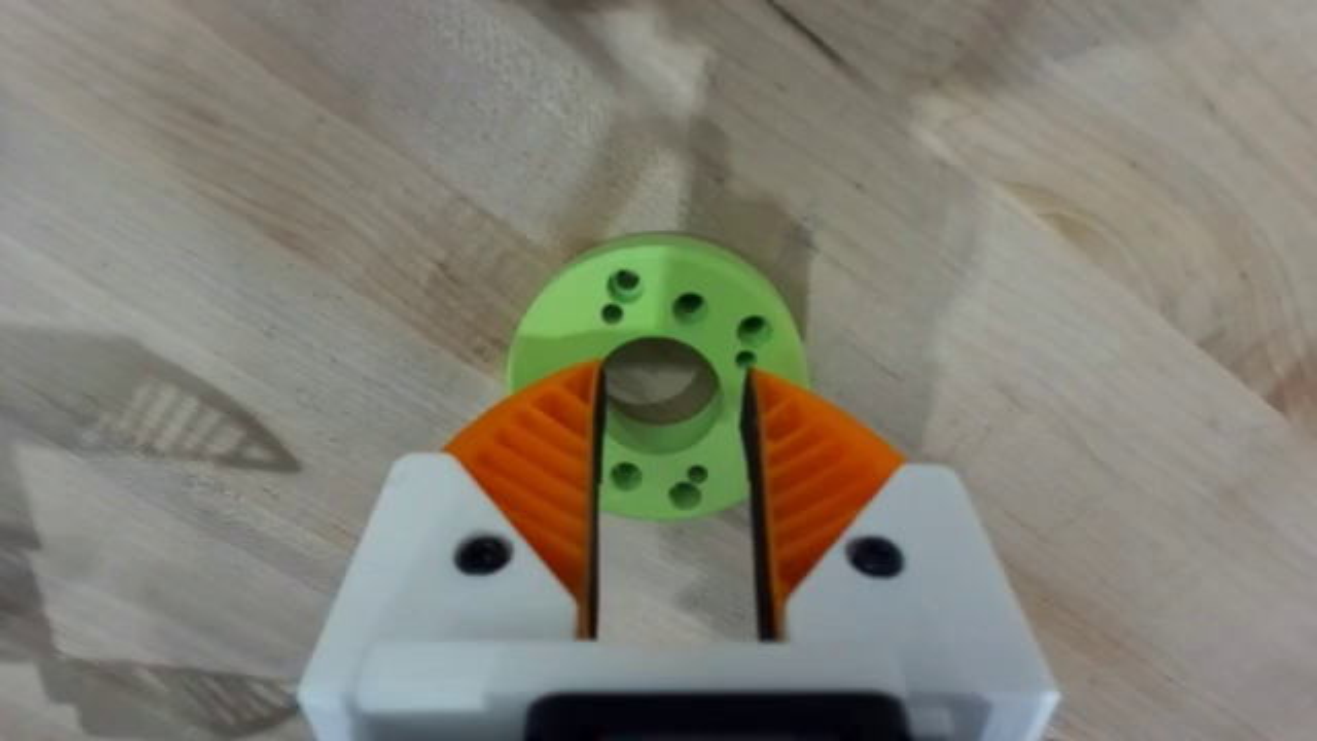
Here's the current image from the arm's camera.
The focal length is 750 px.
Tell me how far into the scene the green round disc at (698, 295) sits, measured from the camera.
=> 20.9 centimeters
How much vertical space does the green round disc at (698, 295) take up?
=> 2.3 centimeters
